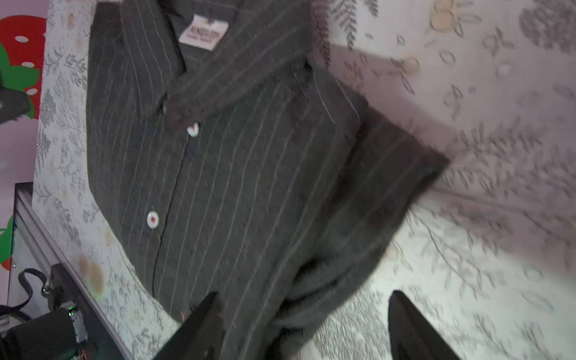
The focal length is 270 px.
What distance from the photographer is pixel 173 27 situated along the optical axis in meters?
0.196

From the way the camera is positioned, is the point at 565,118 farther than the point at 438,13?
No

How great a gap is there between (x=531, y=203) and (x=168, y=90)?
0.221 meters

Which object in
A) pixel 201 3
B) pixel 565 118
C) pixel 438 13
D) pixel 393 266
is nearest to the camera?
pixel 565 118

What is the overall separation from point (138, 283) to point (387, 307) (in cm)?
27.5

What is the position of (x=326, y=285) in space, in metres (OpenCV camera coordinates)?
(0.022, 0.055, 0.156)

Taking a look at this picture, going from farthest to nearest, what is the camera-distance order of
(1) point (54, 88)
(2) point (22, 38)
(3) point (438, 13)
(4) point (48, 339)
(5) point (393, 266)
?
(2) point (22, 38)
(1) point (54, 88)
(4) point (48, 339)
(5) point (393, 266)
(3) point (438, 13)

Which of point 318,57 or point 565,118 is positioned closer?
point 565,118

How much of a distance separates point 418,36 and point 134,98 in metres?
0.211

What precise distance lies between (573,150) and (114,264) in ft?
1.379

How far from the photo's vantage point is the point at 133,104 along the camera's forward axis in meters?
0.221

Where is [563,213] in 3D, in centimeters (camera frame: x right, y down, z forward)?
(11.8, 1.3, 10.7)

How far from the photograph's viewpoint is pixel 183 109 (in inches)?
7.30

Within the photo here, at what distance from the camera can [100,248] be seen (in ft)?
1.198

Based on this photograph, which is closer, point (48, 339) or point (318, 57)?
point (318, 57)

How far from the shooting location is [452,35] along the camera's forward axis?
0.400ft

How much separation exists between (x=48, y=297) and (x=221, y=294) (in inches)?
15.80

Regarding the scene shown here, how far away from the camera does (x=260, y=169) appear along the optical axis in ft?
0.501

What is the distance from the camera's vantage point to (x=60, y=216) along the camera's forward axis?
0.432m

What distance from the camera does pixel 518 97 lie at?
111 millimetres

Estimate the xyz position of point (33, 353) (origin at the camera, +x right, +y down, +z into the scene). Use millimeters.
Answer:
(-282, 179, 334)

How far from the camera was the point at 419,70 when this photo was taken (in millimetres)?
132

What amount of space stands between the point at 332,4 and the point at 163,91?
0.427 feet
